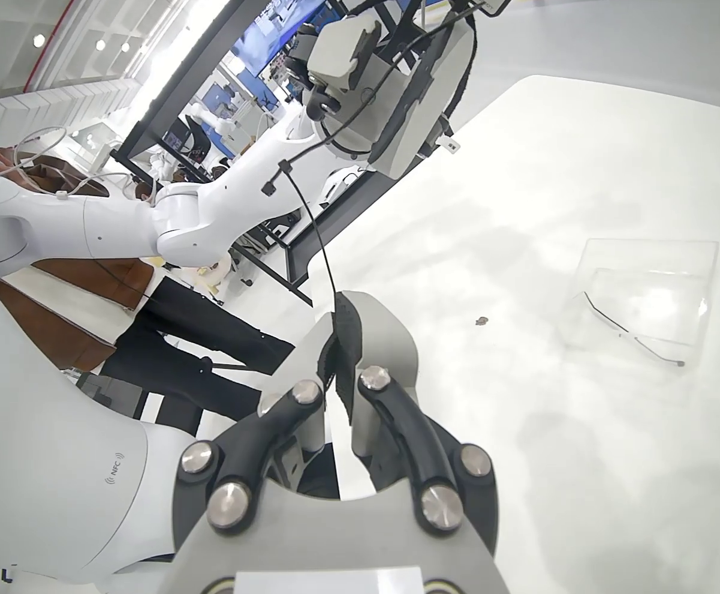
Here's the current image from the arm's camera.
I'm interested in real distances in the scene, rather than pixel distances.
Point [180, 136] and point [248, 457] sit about two hundred ninety-five centimetres from each other.
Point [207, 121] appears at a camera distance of two hundred sixty-seven centimetres.
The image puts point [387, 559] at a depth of five centimetres.
